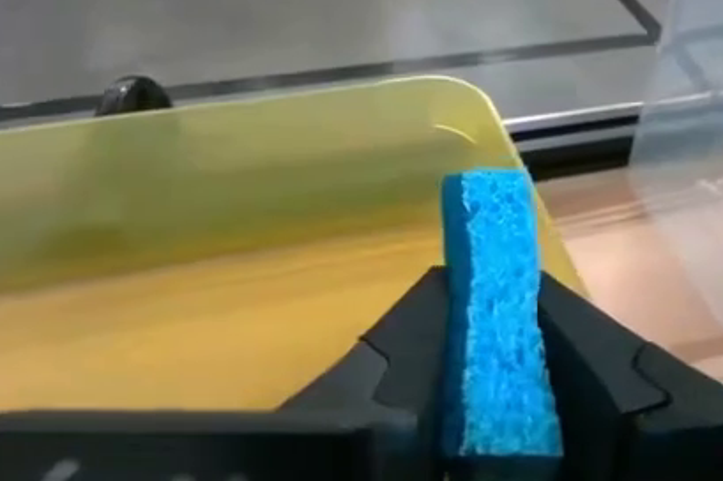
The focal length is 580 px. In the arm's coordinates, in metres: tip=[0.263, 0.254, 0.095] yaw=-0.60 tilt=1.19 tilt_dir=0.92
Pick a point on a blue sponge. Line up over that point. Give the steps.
Blue sponge: pixel (499, 317)
Where the gripper would land: (495, 299)
Gap right in the picture ~ -0.003 m
Gap up in the picture ~ -0.018 m
Picture right, in the arm's axes = (cos(yaw), sin(yaw)) = (cos(-0.60), sin(-0.60)) = (0.825, -0.565)
Picture up, in the arm's axes = (-sin(yaw), cos(yaw)) = (0.565, 0.825)
Move = gap right * picture right + gap up * picture up = -0.003 * (0.825, -0.565) + (-0.018) * (0.565, 0.825) = (-0.013, -0.013) m
Target = tip + move = (0.263, 0.254) + (-0.013, -0.013) = (0.250, 0.241) m
Distance to move = sqrt((-0.013)**2 + (-0.013)**2) = 0.018 m
Lined up to begin with (within 0.02 m)? 0.018 < 0.02, so yes
